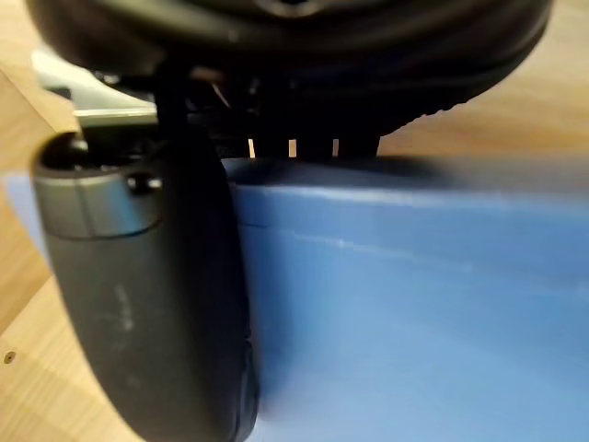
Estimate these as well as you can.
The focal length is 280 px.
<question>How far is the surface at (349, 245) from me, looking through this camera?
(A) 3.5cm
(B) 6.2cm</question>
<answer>B</answer>
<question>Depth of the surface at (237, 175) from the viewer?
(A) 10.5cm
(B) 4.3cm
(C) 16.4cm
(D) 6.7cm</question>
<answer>D</answer>
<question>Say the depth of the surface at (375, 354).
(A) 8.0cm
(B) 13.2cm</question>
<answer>A</answer>
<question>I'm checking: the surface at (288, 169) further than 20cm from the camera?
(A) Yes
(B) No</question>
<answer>B</answer>
